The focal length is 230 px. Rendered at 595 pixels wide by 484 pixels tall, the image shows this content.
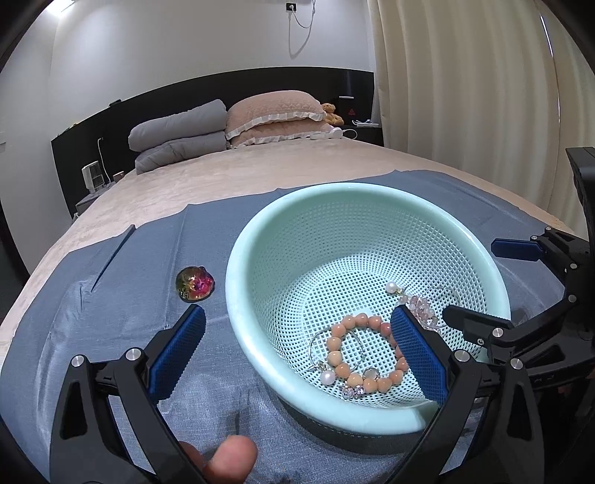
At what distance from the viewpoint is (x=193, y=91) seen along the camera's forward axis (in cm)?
127.2

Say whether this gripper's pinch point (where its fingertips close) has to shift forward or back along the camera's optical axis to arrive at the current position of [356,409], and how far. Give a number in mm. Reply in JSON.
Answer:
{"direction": "back", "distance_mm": 56}

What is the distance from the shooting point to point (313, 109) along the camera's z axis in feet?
4.22

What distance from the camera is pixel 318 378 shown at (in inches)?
6.00

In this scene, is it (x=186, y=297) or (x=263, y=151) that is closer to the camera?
(x=186, y=297)

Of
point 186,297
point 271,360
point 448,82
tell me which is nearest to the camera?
point 271,360

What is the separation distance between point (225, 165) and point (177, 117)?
25.95 inches

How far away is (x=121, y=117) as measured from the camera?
1.15 metres

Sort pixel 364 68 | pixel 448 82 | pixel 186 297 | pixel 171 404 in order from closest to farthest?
pixel 171 404
pixel 186 297
pixel 448 82
pixel 364 68

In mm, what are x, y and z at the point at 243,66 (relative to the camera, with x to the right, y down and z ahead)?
(-408, -1327, 1323)

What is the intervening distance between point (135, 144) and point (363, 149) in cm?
125.9

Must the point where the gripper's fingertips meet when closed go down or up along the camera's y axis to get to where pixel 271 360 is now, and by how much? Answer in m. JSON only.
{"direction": "down", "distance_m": 0.019}

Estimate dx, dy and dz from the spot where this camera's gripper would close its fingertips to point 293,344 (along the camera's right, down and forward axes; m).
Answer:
(-0.003, 0.049, 0.046)

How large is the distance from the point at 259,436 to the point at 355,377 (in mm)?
83

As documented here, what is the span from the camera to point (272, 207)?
0.19 metres

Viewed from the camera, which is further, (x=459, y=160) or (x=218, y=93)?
(x=218, y=93)

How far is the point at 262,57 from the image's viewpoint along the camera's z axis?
1330 millimetres

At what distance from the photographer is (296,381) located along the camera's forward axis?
0.287 ft

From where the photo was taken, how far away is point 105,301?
0.22 m

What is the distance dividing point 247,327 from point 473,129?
4.499ft

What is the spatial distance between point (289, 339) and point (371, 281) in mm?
104

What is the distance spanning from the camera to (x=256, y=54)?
1.30m

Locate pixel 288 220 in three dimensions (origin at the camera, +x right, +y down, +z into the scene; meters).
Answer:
(-0.009, -0.020, 0.202)

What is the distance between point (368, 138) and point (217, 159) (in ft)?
4.02

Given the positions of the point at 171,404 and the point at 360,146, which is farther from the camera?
the point at 360,146

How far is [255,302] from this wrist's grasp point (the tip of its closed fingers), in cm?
3.1

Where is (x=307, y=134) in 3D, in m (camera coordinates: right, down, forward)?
(0.059, -0.675, 1.328)
